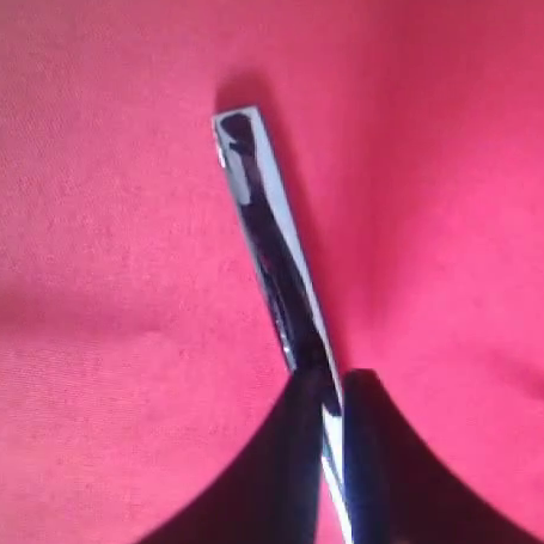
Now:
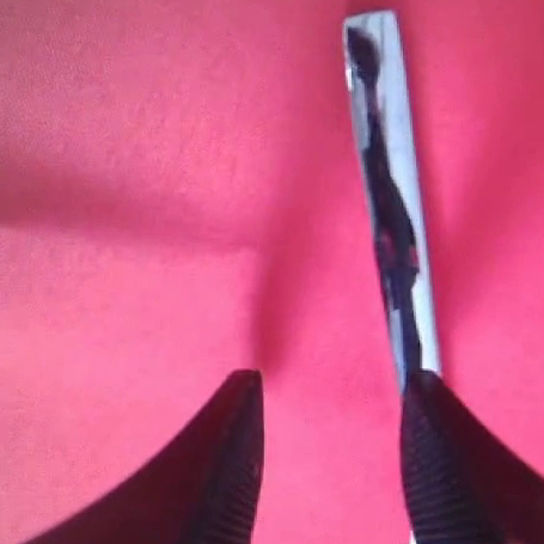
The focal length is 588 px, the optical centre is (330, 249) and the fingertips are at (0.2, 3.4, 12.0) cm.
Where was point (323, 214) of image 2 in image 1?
[223, 297]
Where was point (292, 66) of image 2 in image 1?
[171, 163]
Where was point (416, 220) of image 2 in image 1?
[307, 284]
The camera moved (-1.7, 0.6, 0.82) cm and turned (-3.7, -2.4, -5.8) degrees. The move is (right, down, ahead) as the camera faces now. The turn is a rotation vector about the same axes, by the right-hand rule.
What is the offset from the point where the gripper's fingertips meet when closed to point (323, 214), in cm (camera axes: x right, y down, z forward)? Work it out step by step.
Match in image 1: (223, 297)
Lens distortion: small
Without the rotation = (223, 297) rotated by (3.7, 2.4, 5.8) degrees = (246, 249)
Shift in x = 246 - 323 = -77 px
Pixels from centre = 246 - 330 = -84 px
Depth = (focal length * move right - pixels from centre * move ahead) / shift = (588 * (-1.7) - (-84) * 0.82) / (-77) = (-999.6 - (-68.88)) / (-77) = -930.72 / (-77) = 12.1 cm
Right of the camera = (x - centre x) * depth / focal length = (323 - 330) * 12.1 / 588 = -0.1 cm
Down from the camera = (y - centre y) * depth / focal length = (214 - 249) * 12.1 / 588 = -0.7 cm
From the fingertips = (right, down, depth) - fingertips = (-0.1, -0.7, 12.1) - (0.2, 3.4, 12.0) = (-0.3, -4.1, 0.1) cm
Between the fingers? no
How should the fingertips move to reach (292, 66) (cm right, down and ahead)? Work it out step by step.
Match in image 1: (171, 163)
Lens distortion: small
Without the rotation = (171, 163) rotated by (3.7, 2.4, 5.8) degrees = (207, 110)
Shift in x = 207 - 292 = -85 px
Pixels from centre = 207 - 330 = -123 px
Depth = (focal length * move right - pixels from centre * move ahead) / shift = (588 * (-1.7) - (-123) * 0.82) / (-85) = (-999.6 - (-100.86)) / (-85) = -898.74 / (-85) = 10.6 cm
Right of the camera = (x - centre x) * depth / focal length = (292 - 330) * 10.6 / 588 = -0.7 cm
Down from the camera = (y - centre y) * depth / focal length = (66 - 249) * 10.6 / 588 = -3.3 cm
From the fingertips = (right, down, depth) - fingertips = (-0.7, -3.3, 10.6) - (0.2, 3.4, 12.0) = (-0.9, -6.7, -1.4) cm
Between the fingers? no
